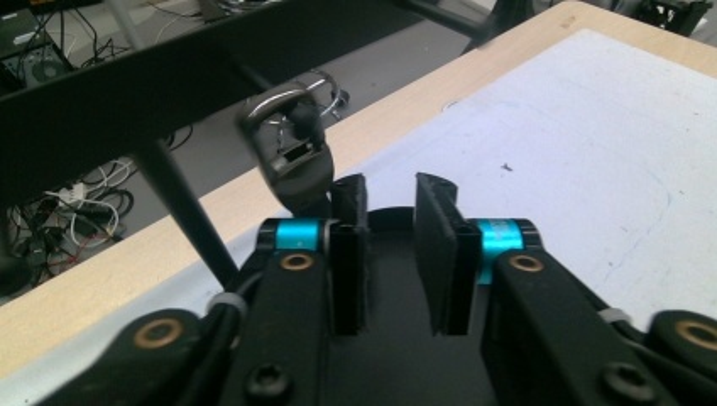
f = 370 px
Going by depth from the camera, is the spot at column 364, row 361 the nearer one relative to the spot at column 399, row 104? Yes.
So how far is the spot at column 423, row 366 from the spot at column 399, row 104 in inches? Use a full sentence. A string stretched from the spot at column 423, row 366 to the spot at column 399, row 104 would measure 11.3 inches.
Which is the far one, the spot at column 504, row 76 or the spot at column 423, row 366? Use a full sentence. Depth comparison of the spot at column 504, row 76 and the spot at column 423, row 366: the farther is the spot at column 504, row 76.
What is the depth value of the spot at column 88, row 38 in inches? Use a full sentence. From where the picture was taken, the spot at column 88, row 38 is about 66.4 inches away.
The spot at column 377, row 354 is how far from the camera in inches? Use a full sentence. The distance between the lens and the spot at column 377, row 354 is 9.2 inches.
